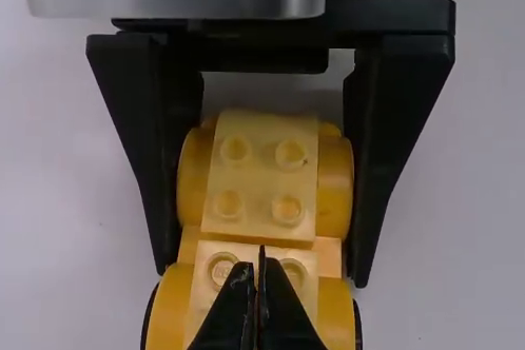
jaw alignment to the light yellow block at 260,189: 3 mm right, 6 mm up
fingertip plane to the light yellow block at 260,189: 31 mm
